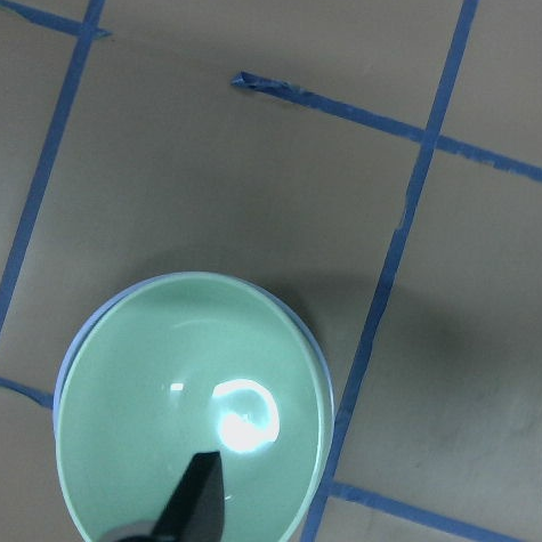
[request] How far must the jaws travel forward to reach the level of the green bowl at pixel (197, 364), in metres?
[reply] approx. 0.183 m
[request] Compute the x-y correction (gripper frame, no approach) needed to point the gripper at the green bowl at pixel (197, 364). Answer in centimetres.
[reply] left: 10.6 cm / down: 2.5 cm
